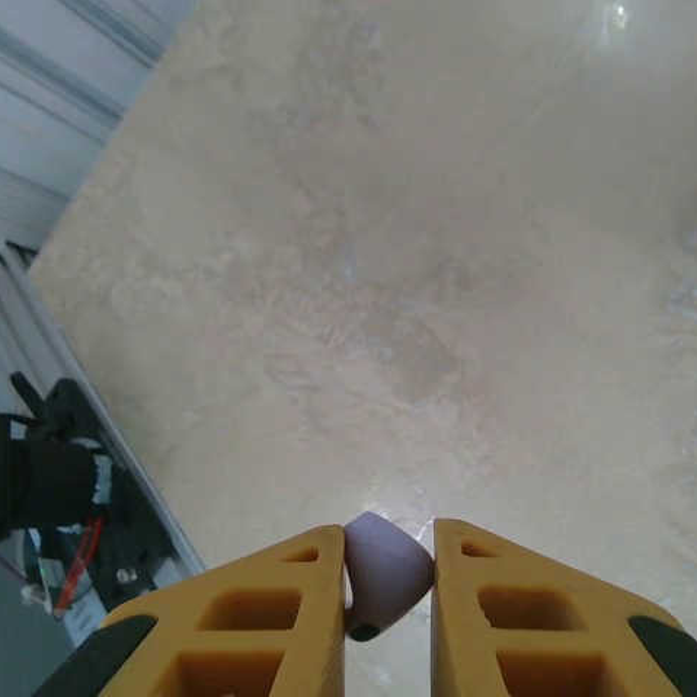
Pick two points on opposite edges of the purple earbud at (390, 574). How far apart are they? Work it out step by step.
Real size ≈ 1.5 cm
Edge pixels: (389, 521), (391, 625)
Size in pixels = √((391 - 389)² + (625 - 521)²) = 104 px
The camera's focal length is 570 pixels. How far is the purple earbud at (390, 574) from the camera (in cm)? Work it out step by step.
Depth = focal length × real size / size in pixels = 570 × 1.5 / 104 = 8.2 cm
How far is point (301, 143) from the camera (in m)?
0.417
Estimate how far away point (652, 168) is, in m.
0.288
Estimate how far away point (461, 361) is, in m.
0.317
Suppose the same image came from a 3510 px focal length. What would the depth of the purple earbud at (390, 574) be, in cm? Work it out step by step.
Depth = focal length × real size / size in pixels = 3510 × 1.5 / 104 = 50.6 cm
